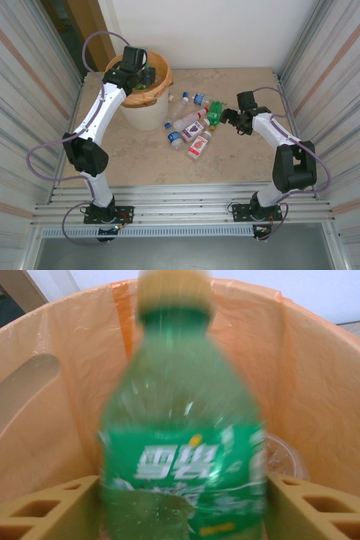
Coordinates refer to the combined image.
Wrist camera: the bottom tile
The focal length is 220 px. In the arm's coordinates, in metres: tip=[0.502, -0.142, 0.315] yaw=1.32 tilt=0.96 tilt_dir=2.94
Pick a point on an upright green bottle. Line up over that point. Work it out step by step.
Upright green bottle: at (180, 410)
Going straight down, the gripper lands at: (179, 483)
Error right in the picture ≈ 0.001 m
Error up in the picture ≈ 0.020 m
Picture right, in the arm's axes = (cos(yaw), sin(yaw)) = (cos(1.32), sin(1.32)) = (0.248, 0.969)
Picture up, in the arm's axes = (-sin(yaw), cos(yaw)) = (-0.969, 0.248)
Move = error right × picture right + error up × picture up = 0.001 × (0.248, 0.969) + 0.020 × (-0.969, 0.248) = (-0.019, 0.006) m
New position = tip + move = (0.502, -0.142) + (-0.019, 0.006) = (0.483, -0.136) m
Distance to move = √((-0.019)² + 0.006²) = 0.01992 m
Lined up before the move (within 0.02 m)? 0.01992 < 0.02, so yes
